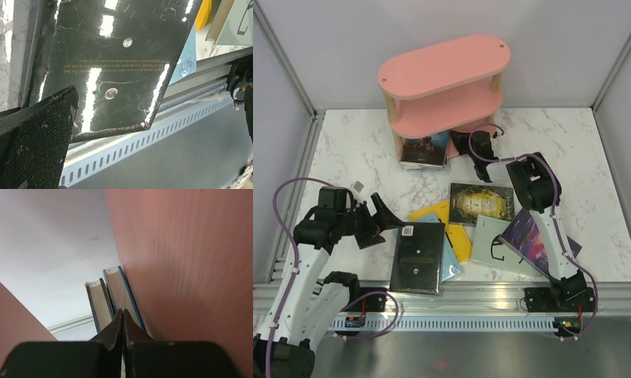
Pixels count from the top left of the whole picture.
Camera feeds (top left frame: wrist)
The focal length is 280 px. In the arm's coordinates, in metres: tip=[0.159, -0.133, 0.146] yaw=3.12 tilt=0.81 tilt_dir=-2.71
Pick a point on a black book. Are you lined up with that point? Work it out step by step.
Black book: pixel (123, 24)
Where the gripper would land if it went straight down: (66, 26)
Gap right in the picture ≈ 0.048 m
Gap up in the picture ≈ -0.013 m
Picture right, in the arm's axes = (cos(yaw), sin(yaw)) = (cos(3.12), sin(3.12)) = (-1.000, 0.022)
Picture up, in the arm's axes = (-sin(yaw), cos(yaw)) = (-0.022, -1.000)
Move = gap right × picture right + gap up × picture up = 0.048 × (-1.000, 0.022) + (-0.013) × (-0.022, -1.000) = (-0.048, 0.014) m
New position = tip + move = (0.159, -0.133) + (-0.048, 0.014) = (0.111, -0.119) m
Distance to move = √((-0.048)² + 0.014²) = 0.050 m
Lined up (within 0.02 m)? 0.050 ≥ 0.02, so no
